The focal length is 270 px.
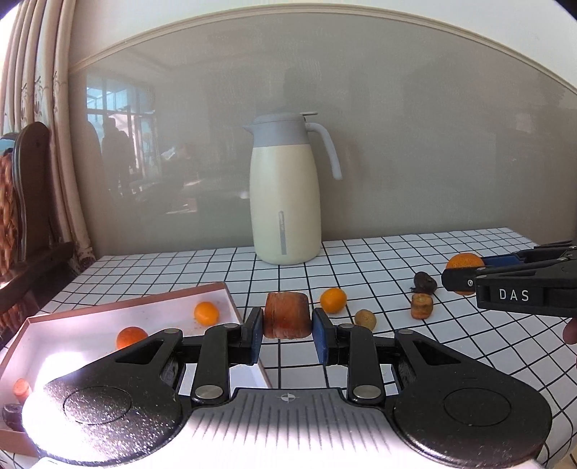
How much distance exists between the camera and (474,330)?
280 millimetres

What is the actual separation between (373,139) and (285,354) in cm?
49.5

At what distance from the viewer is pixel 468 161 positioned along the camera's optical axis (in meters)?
0.570

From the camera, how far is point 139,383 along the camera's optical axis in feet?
0.191

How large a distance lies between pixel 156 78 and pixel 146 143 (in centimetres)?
16.4

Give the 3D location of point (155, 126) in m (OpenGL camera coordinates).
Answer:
(-0.313, 0.290, -0.533)

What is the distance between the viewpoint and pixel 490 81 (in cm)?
48.2

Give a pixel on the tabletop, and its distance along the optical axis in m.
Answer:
(379, 259), 0.502 m

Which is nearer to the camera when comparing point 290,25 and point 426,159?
point 290,25

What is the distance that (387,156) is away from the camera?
1.870 ft

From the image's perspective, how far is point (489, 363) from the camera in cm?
22.4

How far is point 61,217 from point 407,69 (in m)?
0.963

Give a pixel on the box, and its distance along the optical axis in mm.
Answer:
(126,307), 317 mm

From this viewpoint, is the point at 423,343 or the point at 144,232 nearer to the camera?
the point at 423,343

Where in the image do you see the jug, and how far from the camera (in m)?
(285,201), 0.461 m

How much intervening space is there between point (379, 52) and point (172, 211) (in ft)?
2.050

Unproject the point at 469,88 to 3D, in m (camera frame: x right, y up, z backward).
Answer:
(0.478, 0.425, -0.498)

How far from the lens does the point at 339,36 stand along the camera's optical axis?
466mm

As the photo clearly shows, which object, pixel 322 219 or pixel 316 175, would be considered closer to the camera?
pixel 316 175

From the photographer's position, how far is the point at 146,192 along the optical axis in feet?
1.929

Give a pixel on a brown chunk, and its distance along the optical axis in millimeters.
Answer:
[287,315], 144 millimeters
